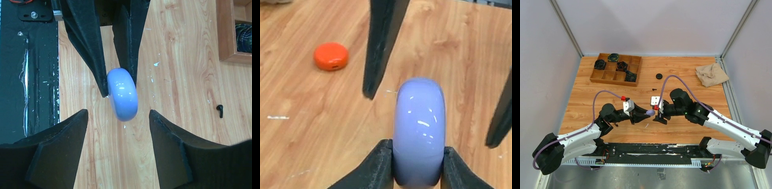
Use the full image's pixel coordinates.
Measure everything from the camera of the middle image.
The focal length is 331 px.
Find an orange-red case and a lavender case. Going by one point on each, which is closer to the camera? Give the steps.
Orange-red case: at (330, 56), depth ≈ 46.6 cm
Lavender case: at (421, 126), depth ≈ 12.6 cm
Depths: 12.6 < 46.6
Answer: lavender case
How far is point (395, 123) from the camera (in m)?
0.13
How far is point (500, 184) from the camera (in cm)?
36.8
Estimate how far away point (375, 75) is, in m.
0.15
